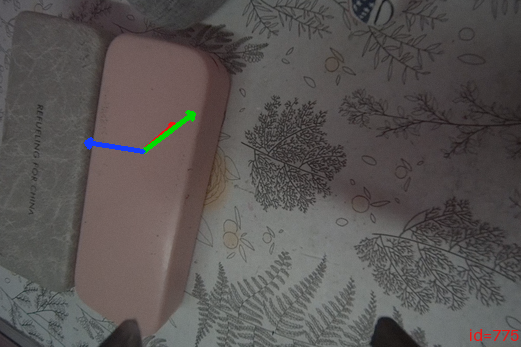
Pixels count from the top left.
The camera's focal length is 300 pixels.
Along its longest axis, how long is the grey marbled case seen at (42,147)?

16.8 centimeters

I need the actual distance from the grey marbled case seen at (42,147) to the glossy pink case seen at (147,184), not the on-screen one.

8.6 centimeters

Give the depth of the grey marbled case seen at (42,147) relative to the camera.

19.7 centimeters

